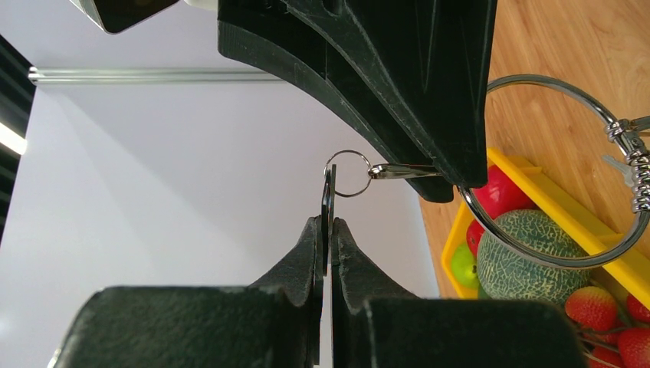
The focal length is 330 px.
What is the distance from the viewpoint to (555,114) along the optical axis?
417 millimetres

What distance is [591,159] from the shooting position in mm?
373

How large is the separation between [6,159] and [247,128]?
72.52 inches

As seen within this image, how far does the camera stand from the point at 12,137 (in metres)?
1.87

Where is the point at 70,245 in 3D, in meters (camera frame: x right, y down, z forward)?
(-0.565, 0.127, 0.709)

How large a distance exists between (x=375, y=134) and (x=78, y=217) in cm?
84.1

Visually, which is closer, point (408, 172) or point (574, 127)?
point (408, 172)

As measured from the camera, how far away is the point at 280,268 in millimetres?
89

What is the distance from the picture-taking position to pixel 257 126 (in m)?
0.87

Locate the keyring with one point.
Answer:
(530,76)

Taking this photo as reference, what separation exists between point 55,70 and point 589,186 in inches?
44.82

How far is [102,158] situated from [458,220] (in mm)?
807

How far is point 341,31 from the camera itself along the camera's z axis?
0.11 metres

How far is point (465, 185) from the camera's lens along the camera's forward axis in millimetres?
116

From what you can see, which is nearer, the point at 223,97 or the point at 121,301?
the point at 121,301

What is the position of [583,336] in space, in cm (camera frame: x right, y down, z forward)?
(24.5, 14.5, 31.7)

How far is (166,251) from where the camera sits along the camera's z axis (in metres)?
0.73

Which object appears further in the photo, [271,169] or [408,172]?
[271,169]
